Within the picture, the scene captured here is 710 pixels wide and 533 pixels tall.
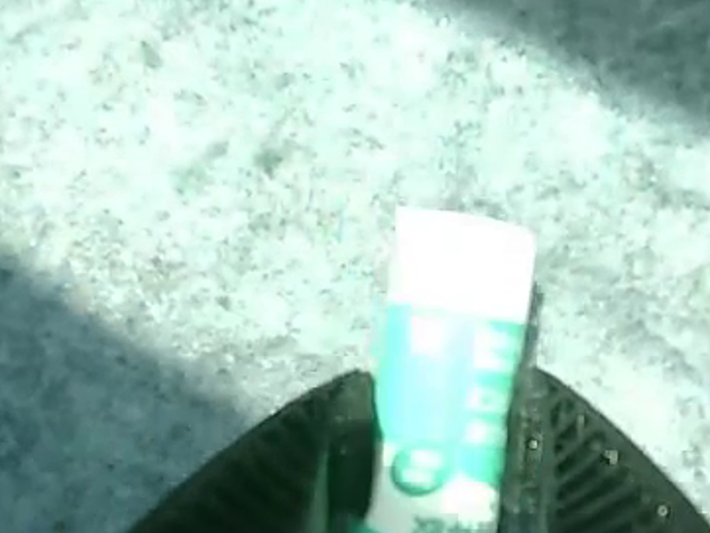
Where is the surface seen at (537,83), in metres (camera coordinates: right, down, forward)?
(0.029, -0.029, 0.136)

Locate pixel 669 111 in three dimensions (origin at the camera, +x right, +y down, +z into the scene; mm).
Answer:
(48, -24, 131)

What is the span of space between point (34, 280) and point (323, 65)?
59 mm

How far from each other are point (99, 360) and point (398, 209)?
5.4cm

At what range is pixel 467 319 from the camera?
0.380ft

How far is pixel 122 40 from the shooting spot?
0.152 meters

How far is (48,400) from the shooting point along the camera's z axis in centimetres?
15.1

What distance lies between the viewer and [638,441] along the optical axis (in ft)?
0.426

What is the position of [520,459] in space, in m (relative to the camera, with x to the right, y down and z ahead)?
(0.022, 0.025, 0.116)

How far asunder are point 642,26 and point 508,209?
35mm

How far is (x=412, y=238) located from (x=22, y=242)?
0.232ft

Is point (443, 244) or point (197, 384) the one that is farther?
point (197, 384)

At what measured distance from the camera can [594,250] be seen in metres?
0.133

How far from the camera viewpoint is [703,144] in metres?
0.130

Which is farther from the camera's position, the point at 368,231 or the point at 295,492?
the point at 368,231

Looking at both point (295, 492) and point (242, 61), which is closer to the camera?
point (295, 492)

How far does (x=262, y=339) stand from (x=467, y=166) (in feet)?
0.139

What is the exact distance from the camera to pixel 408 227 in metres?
0.120

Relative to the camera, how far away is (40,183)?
0.154 m

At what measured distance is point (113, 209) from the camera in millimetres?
150
